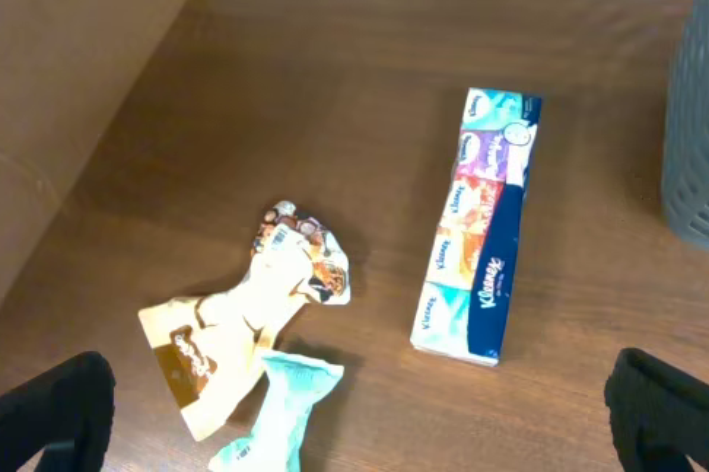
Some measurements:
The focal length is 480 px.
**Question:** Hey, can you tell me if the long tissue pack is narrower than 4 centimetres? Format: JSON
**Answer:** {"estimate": false}

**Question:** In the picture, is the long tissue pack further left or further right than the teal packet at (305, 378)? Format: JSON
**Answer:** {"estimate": "right"}

